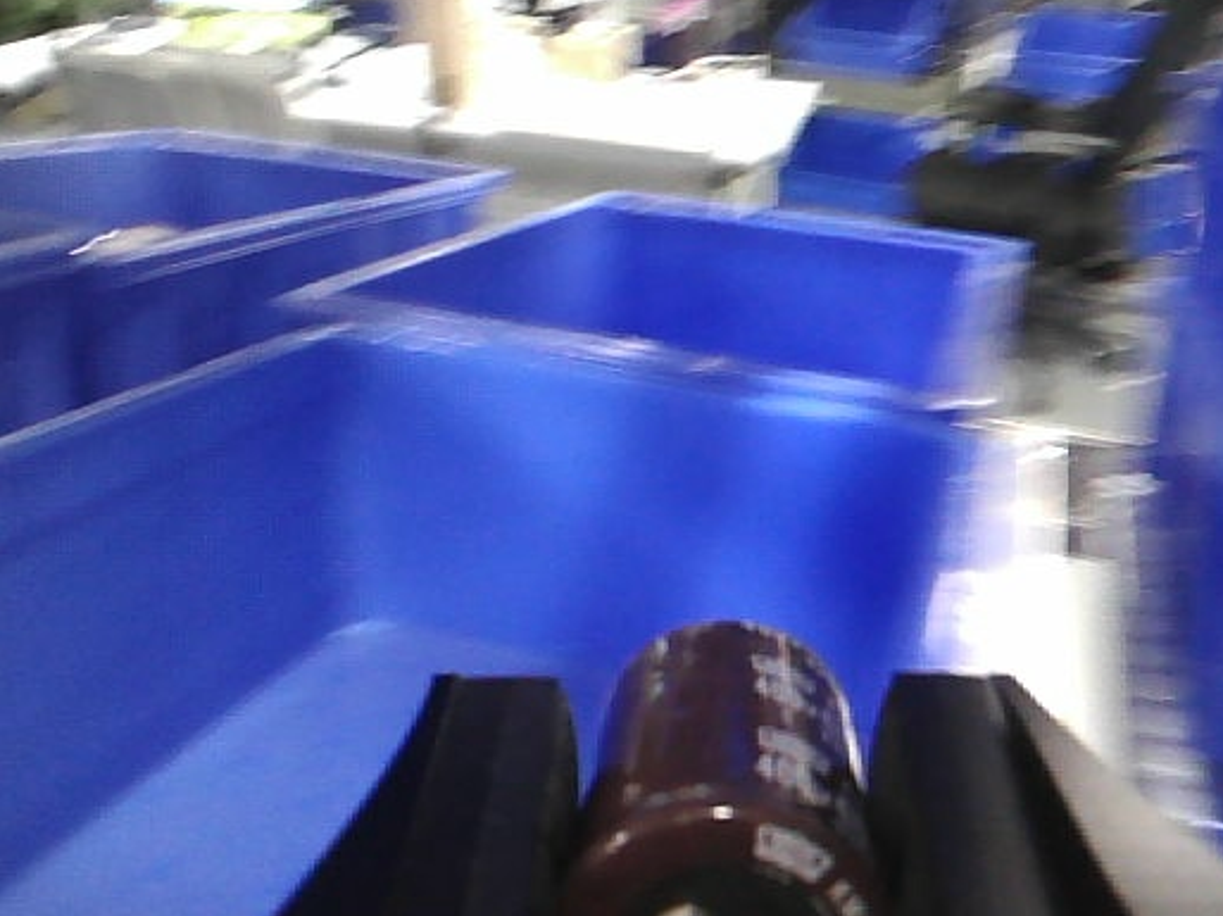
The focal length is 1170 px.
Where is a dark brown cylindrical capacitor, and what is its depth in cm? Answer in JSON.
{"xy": [731, 800], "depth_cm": 10.4}
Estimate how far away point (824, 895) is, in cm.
10.3
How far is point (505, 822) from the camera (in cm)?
9.4
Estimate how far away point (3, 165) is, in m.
0.896
